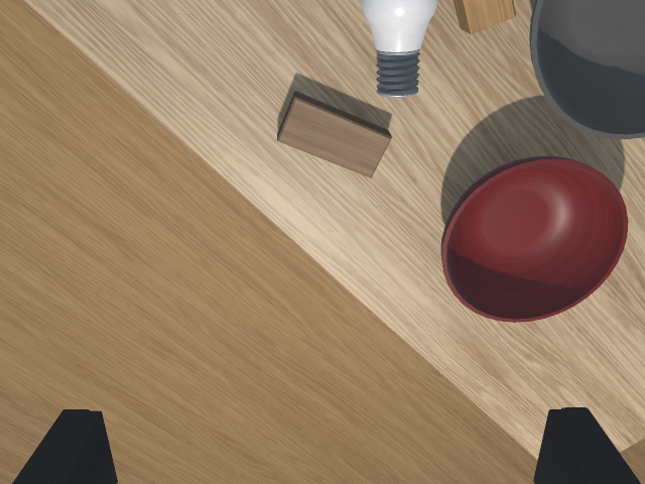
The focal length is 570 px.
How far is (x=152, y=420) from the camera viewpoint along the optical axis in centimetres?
136.7

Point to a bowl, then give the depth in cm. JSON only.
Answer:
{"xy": [533, 238], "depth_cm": 41.7}

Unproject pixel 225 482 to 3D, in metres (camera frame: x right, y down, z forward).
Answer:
(-0.254, 0.629, 1.483)

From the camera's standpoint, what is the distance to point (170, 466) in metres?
1.444

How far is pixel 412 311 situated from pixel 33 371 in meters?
1.125

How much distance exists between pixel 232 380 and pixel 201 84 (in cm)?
105.8

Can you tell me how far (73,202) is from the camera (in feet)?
3.564

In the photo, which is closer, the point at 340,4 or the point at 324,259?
the point at 340,4

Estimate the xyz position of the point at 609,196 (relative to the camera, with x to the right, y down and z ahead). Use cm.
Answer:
(18.7, -3.0, 37.0)

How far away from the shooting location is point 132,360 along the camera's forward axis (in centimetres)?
127.6

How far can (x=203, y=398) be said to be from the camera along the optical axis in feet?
4.398

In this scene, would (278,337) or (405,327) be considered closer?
(405,327)

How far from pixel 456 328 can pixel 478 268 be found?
64mm

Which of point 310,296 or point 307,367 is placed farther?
point 307,367

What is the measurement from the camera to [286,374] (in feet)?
4.321

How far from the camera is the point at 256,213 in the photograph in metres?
1.116

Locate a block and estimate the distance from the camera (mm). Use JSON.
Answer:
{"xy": [333, 134], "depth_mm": 358}

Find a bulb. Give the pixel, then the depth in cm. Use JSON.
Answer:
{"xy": [398, 41], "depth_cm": 31.5}

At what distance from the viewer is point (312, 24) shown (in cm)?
34.3

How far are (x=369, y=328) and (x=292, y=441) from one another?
0.389 m
